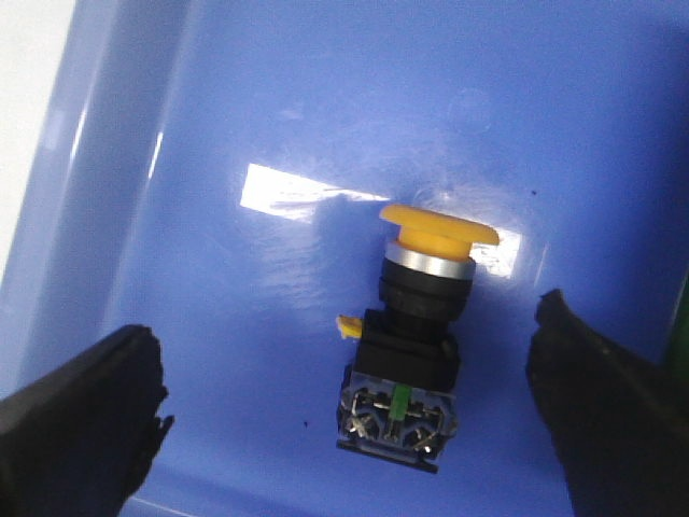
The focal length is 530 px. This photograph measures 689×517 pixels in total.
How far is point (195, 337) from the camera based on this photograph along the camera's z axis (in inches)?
7.68

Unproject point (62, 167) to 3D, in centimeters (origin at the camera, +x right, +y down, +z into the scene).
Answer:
(-8.9, -2.1, 16.8)

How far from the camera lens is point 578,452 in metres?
0.086

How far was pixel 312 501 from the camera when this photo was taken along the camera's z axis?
0.194 meters

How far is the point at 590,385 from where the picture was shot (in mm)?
84

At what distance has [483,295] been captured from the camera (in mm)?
189

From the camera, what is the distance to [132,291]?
0.196m

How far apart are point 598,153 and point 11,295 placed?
0.201 metres

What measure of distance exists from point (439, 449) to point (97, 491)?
11.1 centimetres

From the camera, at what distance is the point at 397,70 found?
0.191 metres

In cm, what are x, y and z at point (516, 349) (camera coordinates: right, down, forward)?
(6.1, 4.1, 18.9)

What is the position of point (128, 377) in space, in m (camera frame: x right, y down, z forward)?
(-0.035, 0.023, 0.087)

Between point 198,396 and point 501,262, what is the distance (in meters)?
0.121

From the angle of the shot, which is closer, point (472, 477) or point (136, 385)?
point (136, 385)

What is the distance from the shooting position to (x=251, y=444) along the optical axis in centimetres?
19.5

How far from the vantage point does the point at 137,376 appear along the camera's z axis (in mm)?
90

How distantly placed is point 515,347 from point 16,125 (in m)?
0.201

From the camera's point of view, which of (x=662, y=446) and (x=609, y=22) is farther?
(x=609, y=22)

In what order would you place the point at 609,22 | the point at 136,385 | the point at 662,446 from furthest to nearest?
the point at 609,22 → the point at 136,385 → the point at 662,446

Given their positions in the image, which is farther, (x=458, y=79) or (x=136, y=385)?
(x=458, y=79)

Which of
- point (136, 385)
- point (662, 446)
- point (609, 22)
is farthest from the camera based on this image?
point (609, 22)

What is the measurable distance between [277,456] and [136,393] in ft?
0.389
